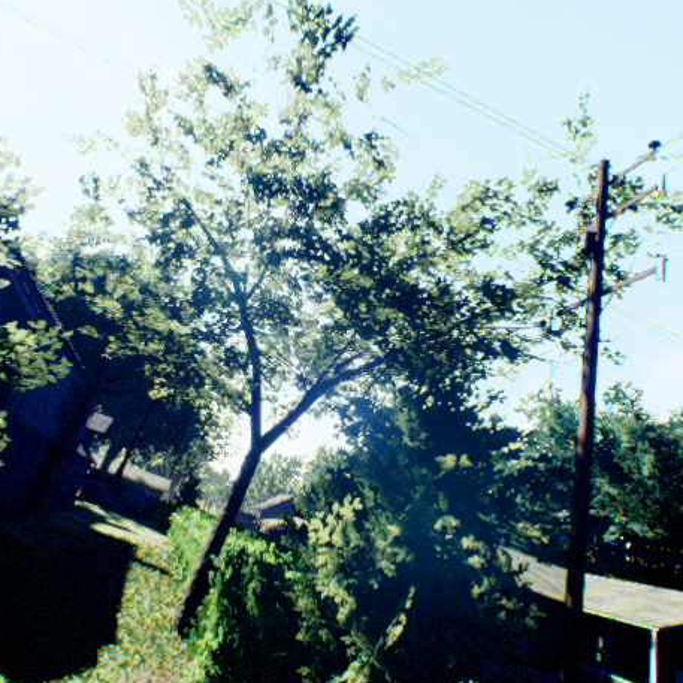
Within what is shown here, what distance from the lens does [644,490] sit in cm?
7185

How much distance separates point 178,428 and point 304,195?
67975 millimetres

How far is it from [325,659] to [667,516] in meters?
75.2

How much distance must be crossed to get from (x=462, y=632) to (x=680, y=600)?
91.6 ft

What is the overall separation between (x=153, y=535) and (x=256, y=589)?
97.4 ft

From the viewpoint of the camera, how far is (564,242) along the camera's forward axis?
9.17 metres

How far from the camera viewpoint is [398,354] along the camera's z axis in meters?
15.4

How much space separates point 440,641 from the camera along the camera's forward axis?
16.0 ft

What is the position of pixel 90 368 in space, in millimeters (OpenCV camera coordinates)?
(-33668, 3583, 60413)

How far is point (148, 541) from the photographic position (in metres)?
28.8

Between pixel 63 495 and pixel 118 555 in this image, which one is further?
pixel 63 495

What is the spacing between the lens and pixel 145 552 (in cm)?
2299

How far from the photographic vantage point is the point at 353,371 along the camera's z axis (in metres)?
15.6

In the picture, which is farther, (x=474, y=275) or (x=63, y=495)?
(x=63, y=495)

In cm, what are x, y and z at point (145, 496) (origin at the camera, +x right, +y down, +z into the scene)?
(-2163, 1699, 5060)

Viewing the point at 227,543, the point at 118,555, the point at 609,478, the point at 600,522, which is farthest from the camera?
the point at 600,522

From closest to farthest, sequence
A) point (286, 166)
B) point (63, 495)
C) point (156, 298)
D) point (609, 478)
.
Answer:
point (286, 166), point (63, 495), point (156, 298), point (609, 478)

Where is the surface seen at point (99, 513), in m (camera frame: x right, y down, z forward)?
(-18.83, 13.28, 35.35)

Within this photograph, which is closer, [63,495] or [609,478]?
[63,495]

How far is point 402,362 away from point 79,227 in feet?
31.7

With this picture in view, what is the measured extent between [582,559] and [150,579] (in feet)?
51.1

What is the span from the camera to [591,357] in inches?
330

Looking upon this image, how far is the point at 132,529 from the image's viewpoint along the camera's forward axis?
32781mm
